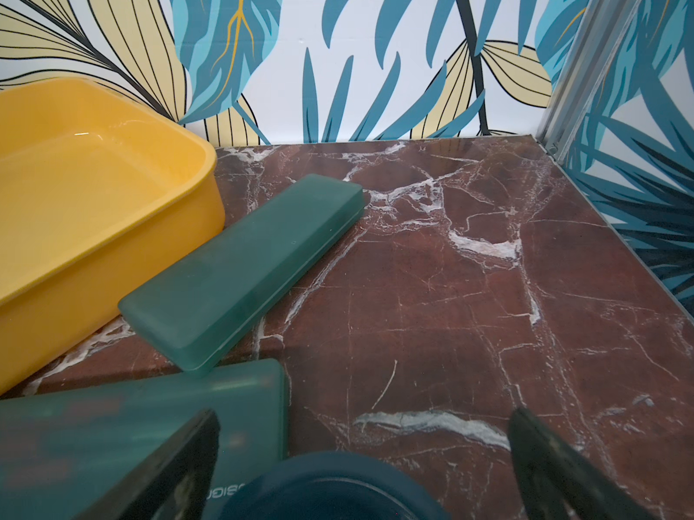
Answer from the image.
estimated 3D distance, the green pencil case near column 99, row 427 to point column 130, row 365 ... 2.2 in
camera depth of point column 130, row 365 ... 8.4 in
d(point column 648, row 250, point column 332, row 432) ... 14.6 in
